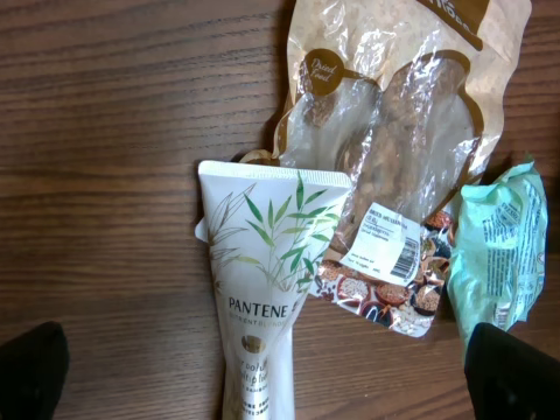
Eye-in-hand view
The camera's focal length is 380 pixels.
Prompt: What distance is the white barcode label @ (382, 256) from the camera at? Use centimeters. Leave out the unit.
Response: 21.8

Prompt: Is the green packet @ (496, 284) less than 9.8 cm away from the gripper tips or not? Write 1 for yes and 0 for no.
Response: 0

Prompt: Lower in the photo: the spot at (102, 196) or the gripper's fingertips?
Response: the gripper's fingertips

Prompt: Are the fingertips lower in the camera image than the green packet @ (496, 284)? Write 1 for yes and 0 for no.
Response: 1

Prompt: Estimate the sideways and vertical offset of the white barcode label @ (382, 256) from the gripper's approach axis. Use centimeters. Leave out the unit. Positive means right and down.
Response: (+7.0, +4.8)

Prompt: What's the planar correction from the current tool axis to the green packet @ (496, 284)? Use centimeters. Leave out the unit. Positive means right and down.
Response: (+15.1, +7.6)

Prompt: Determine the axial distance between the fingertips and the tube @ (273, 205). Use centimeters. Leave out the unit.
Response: 11.0

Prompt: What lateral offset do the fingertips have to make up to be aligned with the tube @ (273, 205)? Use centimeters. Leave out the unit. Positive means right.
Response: +0.7

